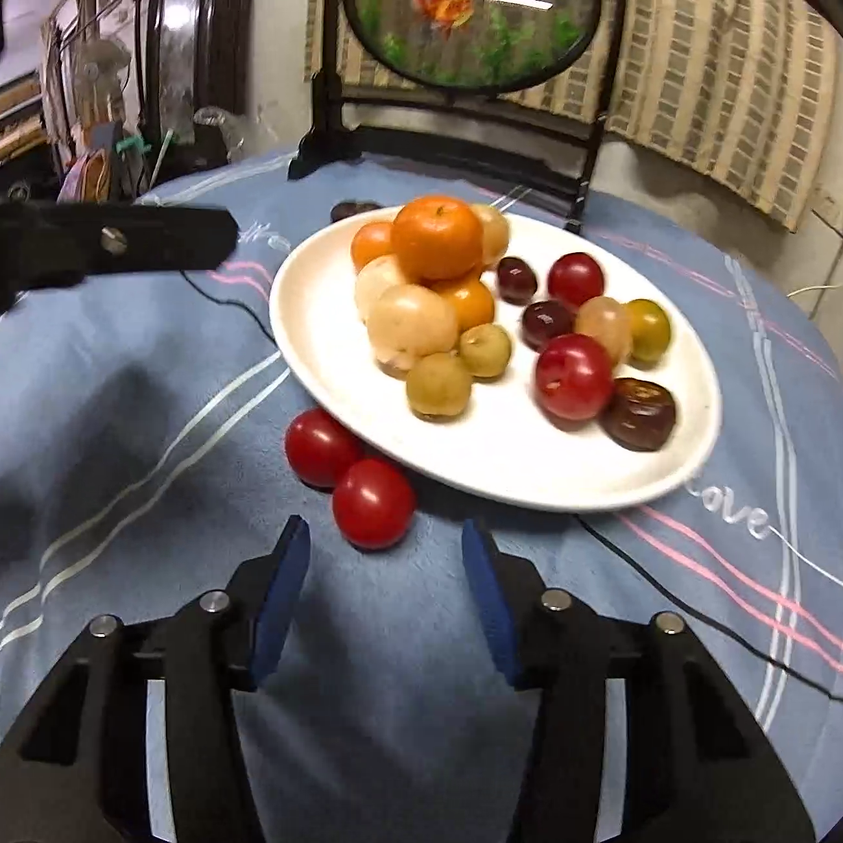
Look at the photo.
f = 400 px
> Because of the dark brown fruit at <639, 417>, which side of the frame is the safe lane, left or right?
left
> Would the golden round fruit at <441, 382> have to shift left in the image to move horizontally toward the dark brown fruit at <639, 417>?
no
